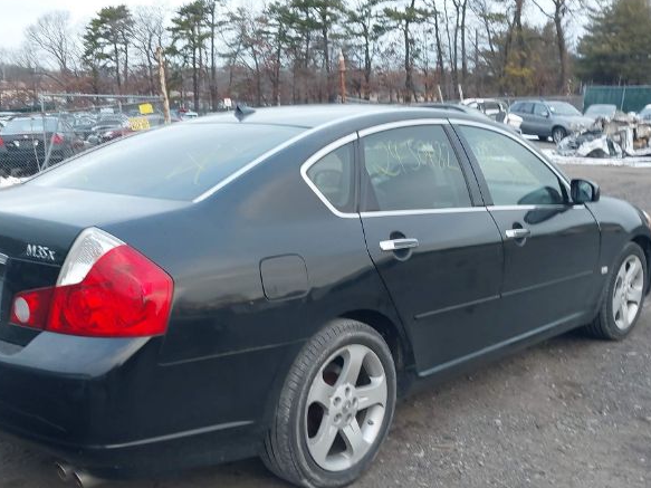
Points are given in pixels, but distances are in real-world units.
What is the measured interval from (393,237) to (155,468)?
144 centimetres

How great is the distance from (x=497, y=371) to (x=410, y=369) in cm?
134

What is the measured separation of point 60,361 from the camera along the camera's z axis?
2.67m

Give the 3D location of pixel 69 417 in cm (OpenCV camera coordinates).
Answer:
(-87, 59, 266)

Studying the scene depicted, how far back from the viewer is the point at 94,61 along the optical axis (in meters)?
44.6

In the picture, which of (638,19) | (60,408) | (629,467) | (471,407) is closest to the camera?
(60,408)

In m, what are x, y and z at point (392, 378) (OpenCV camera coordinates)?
(0.30, 0.60, 3.59)

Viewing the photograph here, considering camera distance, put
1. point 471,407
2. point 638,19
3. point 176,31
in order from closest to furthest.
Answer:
point 471,407
point 176,31
point 638,19

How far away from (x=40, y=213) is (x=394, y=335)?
1.63 meters

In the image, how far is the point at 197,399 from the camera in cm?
286

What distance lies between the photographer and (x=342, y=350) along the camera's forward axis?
3308mm

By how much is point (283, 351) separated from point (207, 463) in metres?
0.51

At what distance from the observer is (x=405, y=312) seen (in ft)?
11.9

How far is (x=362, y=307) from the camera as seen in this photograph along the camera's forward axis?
339cm

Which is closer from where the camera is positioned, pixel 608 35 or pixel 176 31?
pixel 176 31

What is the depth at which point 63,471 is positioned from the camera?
110 inches

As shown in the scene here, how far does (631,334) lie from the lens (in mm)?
5700

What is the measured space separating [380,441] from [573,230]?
76.1 inches

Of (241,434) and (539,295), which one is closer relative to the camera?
(241,434)

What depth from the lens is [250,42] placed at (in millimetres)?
41223

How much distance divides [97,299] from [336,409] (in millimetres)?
1170

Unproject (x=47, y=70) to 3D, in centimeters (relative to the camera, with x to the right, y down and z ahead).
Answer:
(-1488, -925, 4296)

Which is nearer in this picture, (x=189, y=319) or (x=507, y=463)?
(x=189, y=319)
